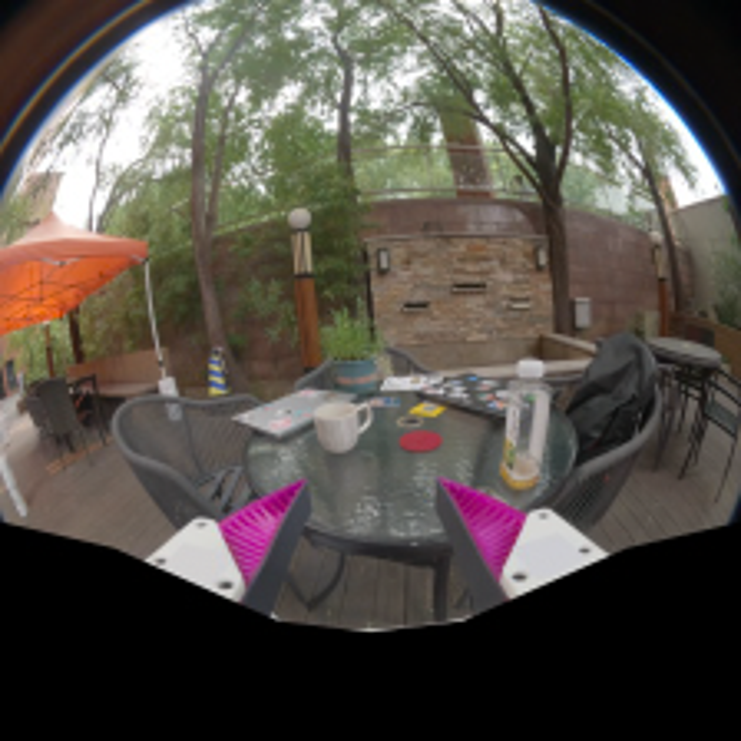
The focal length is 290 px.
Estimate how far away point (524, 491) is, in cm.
36.7
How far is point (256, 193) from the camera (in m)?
2.658
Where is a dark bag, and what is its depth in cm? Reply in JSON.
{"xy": [607, 408], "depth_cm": 56.3}
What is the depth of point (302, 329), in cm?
262.5
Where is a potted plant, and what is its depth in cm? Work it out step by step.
Position in the image: (352, 342)
Opposite edges: (330, 359), (380, 342)
Apparent span = √((380 − 330)² + (359 − 342)²) = 53 px
Real span ≈ 16.6 cm
Depth = focal length × real span ÷ apparent span = 290 × 16.6 ÷ 53 = 90.8 cm
